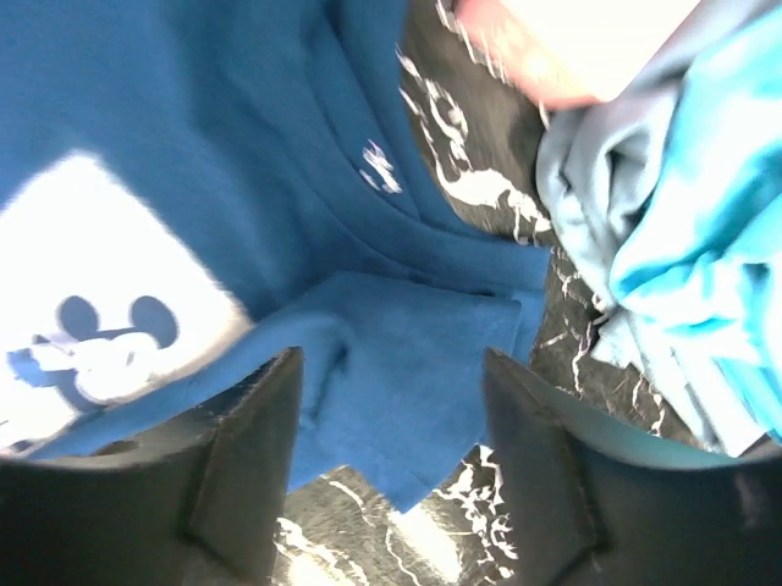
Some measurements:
Input: What's the lateral misalignment of the blue cloth at (697, 269) relative to the jaws? Tell me briefly.
Output: From here, 122 millimetres right.
Input: Tell me how much farther the gripper must advance to line up with the blue cloth at (697, 269). Tell me briefly.
Output: Estimated 49 millimetres.
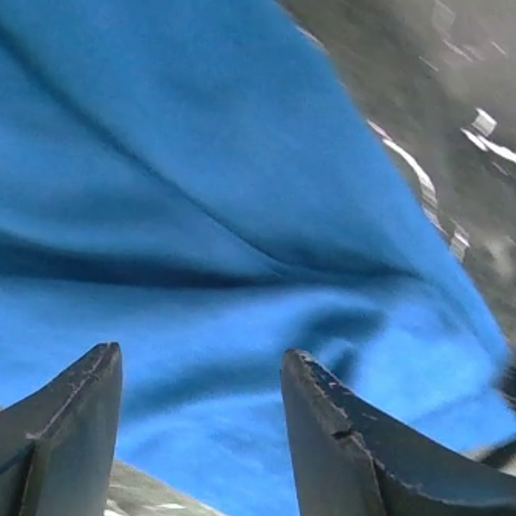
Input: What's the lateral misalignment of the blue cloth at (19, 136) relative to the jaws? Tell me briefly.
Output: From here, 55 millimetres left.
Input: Tell me how much farther the gripper must advance to line up with the blue cloth. Tell me briefly.
Output: Estimated 66 millimetres.
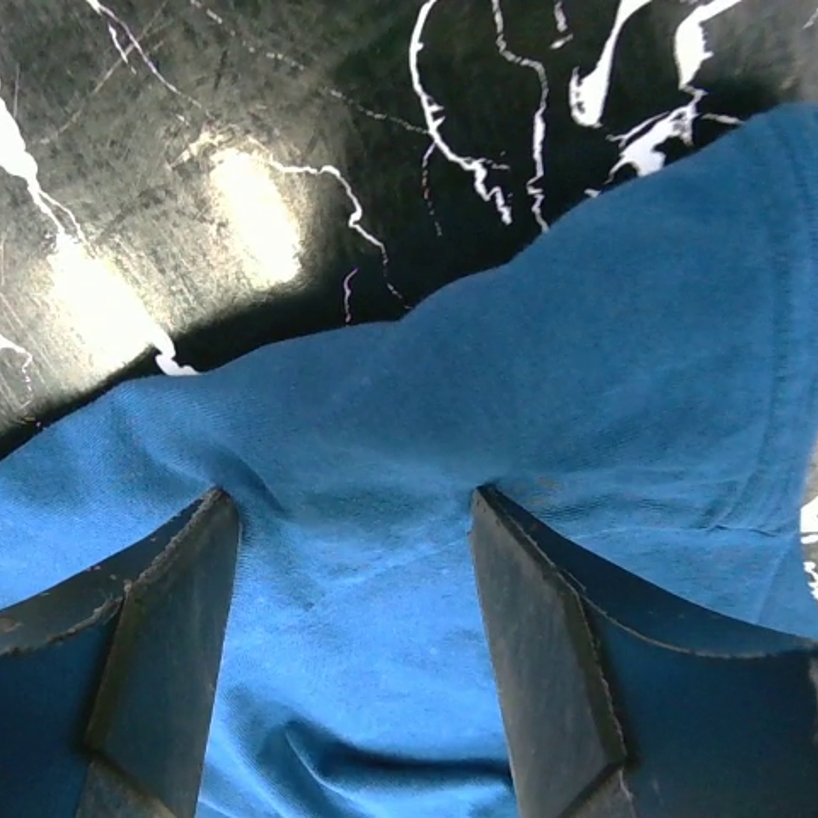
Input: What's the lateral misalignment of the blue cloth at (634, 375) relative to the jaws? Tell me briefly.
Output: From here, 51 millimetres right.
